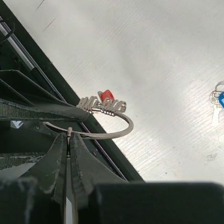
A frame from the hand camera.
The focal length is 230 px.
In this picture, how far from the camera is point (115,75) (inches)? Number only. 15.7
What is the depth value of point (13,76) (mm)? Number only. 173
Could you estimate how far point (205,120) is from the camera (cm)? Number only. 38.2
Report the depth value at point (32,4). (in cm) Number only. 40.9
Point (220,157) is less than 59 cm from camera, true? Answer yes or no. yes
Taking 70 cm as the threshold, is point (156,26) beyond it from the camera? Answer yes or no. no
